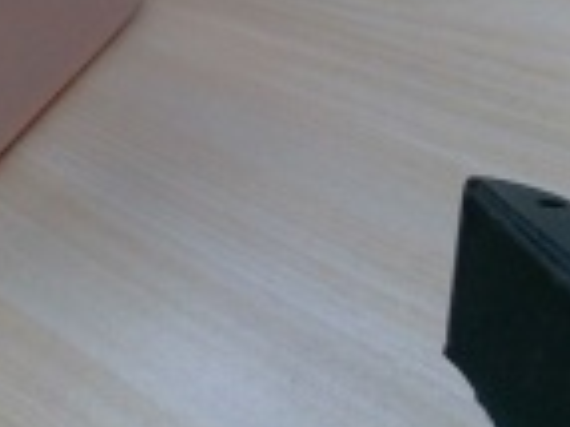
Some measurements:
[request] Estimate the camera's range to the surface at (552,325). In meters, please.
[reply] 0.086 meters.
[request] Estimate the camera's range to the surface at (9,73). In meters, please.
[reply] 0.195 meters.
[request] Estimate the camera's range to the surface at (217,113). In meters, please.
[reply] 0.210 meters.
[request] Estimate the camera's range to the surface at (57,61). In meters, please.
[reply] 0.208 meters.
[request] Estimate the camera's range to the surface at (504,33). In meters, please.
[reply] 0.216 meters.
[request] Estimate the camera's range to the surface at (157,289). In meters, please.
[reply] 0.186 meters.
